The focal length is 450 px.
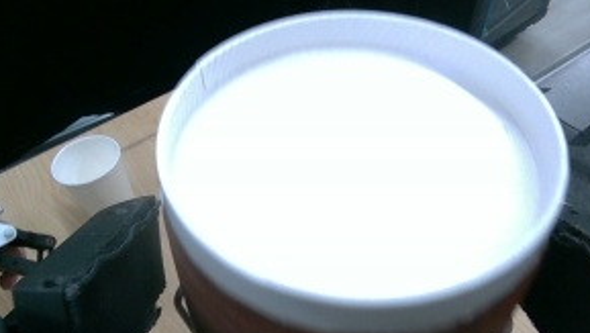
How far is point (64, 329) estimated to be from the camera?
0.064 meters

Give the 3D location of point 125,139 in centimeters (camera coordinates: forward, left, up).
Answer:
(64.2, 24.3, 3.7)

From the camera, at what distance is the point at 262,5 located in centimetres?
138.0

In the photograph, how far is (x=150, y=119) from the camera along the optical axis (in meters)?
0.672

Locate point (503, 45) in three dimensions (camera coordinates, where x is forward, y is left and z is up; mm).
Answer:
(1964, -912, 525)

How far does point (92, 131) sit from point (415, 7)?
117.7cm

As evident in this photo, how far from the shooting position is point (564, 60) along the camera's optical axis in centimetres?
189.6

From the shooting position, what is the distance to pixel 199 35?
4.219 ft

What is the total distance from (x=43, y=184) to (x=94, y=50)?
62.2cm

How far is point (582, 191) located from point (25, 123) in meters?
1.636

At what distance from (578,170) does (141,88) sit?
1423 millimetres

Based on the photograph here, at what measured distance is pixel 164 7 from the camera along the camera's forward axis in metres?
1.167

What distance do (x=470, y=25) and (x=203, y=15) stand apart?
2.946 feet

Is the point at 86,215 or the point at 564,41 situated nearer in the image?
the point at 86,215

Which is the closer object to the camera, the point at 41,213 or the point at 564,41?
the point at 41,213

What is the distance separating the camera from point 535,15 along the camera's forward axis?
193.5cm

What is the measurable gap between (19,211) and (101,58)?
67.2 cm

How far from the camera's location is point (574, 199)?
4.588ft

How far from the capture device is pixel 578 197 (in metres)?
1.402

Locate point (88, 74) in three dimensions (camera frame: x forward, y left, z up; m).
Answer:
(1.131, 0.517, 0.229)
